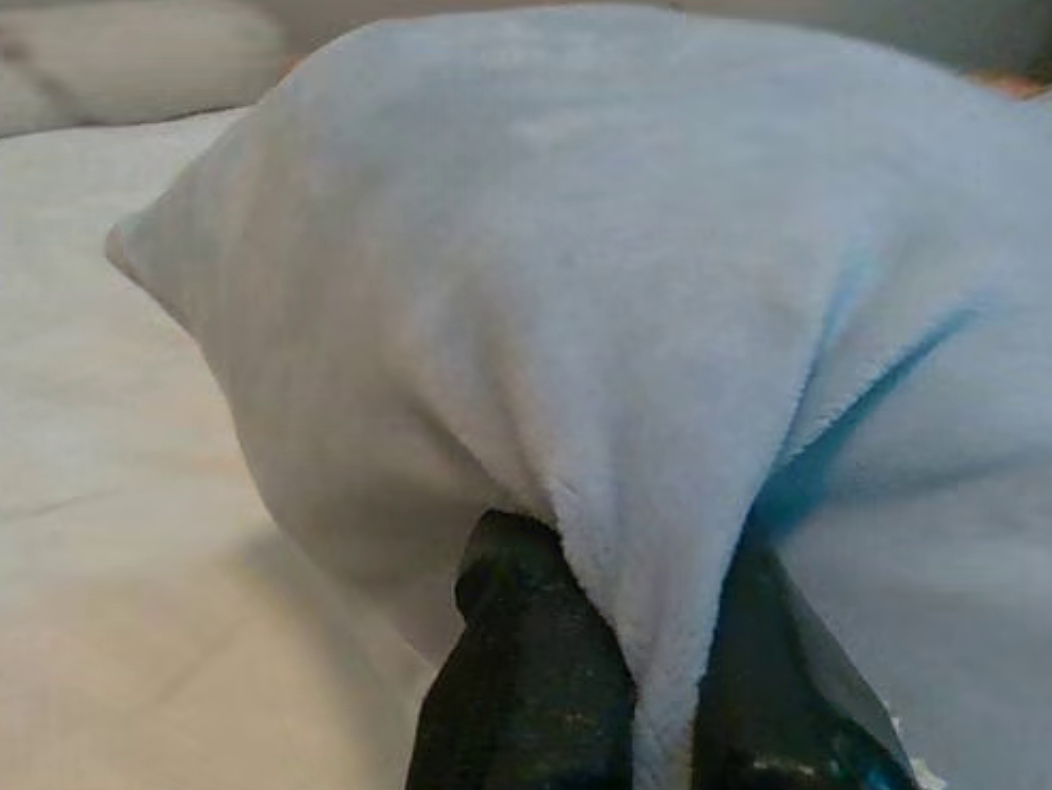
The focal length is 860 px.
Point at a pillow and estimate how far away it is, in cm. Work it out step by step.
Pixel: (126, 62)
Opposite edges: (28, 71), (287, 45)
Apparent size = √((287 - 28)² + (71 - 45)²) = 260 px
Actual size ≈ 28.1 cm
Depth = focal length · actual size / apparent size = 860 · 28.1 / 260 = 92.9 cm
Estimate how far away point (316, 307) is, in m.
0.154
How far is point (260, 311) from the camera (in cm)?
18.7
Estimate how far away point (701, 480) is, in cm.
7.1
